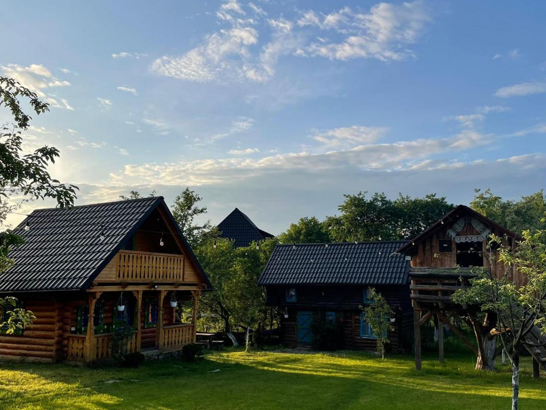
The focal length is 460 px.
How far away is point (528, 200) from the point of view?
4298cm

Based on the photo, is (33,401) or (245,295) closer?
(33,401)

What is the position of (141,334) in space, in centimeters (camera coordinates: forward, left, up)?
(1959, 564, -556)

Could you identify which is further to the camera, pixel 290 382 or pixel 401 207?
pixel 401 207

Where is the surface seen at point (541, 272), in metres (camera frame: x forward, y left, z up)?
(10.43, -6.22, -1.56)

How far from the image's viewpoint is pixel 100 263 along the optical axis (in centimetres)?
1611

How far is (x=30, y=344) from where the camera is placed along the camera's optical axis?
17182 mm

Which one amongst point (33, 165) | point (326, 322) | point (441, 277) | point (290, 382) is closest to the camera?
point (33, 165)

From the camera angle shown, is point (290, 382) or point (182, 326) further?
point (182, 326)

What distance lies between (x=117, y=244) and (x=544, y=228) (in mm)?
31674

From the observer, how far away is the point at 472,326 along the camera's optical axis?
65.6ft

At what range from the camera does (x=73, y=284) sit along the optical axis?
610 inches

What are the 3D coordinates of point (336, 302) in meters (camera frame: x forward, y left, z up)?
(27.07, -3.83, -5.85)

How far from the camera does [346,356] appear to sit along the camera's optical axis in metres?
23.7

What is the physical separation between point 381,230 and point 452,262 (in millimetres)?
28573

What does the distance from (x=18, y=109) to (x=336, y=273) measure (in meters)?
20.8

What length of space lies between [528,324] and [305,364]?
11414 millimetres

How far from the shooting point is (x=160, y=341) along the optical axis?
19.7 meters

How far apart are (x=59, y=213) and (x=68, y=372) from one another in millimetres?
8920

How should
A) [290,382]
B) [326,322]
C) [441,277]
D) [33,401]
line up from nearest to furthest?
[33,401] → [290,382] → [441,277] → [326,322]

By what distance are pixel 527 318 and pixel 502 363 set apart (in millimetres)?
12110

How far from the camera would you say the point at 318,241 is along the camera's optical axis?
44.6 meters

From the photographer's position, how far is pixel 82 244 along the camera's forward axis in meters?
17.9
